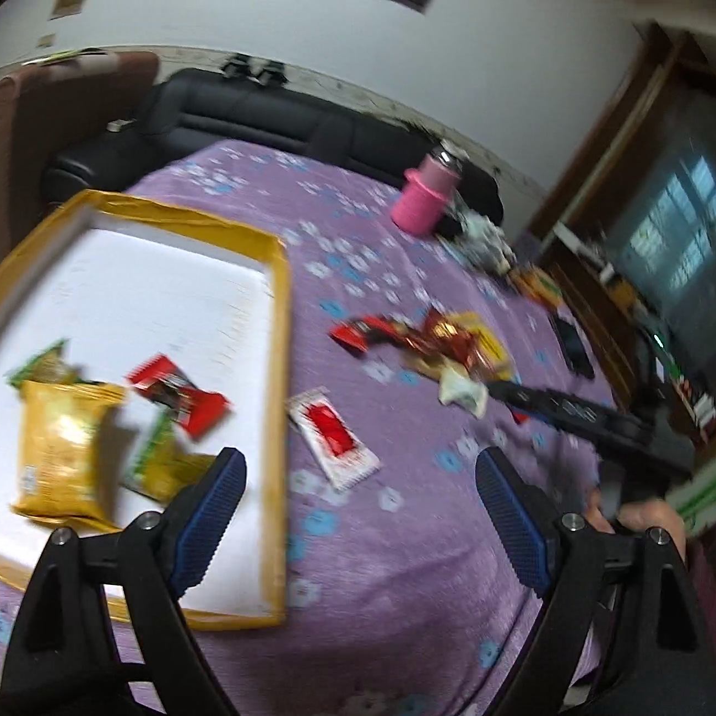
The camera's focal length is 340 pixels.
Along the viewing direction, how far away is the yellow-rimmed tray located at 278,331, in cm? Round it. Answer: About 23 centimeters
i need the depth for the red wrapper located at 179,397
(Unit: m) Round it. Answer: About 0.18 meters
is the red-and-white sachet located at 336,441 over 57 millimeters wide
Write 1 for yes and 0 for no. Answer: 0
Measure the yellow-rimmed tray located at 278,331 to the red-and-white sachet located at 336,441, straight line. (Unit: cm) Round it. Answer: About 9 centimeters
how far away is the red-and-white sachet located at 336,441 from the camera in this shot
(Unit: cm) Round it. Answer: About 22 centimeters
